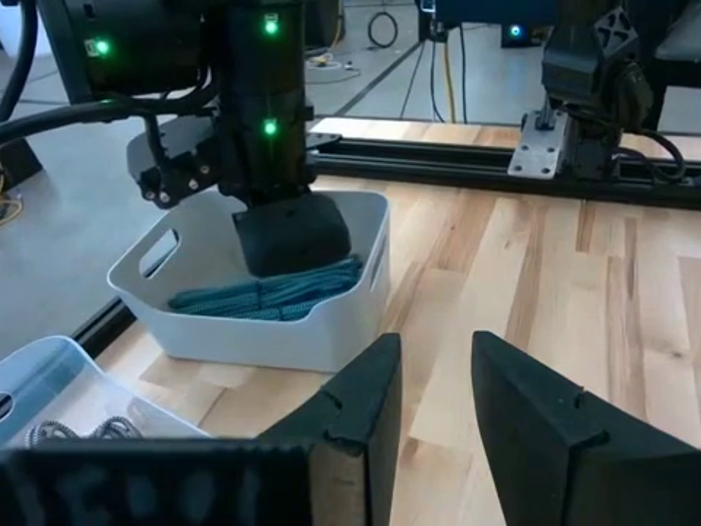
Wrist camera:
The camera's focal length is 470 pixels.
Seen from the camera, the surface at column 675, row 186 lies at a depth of 0.429 meters.
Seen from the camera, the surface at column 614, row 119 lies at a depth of 0.423 meters.
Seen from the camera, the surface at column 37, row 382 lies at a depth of 0.313 meters.
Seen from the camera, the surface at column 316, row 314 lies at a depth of 0.305 meters.
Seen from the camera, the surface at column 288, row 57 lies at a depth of 0.261 meters.
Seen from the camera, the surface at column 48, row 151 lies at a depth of 3.261 meters.
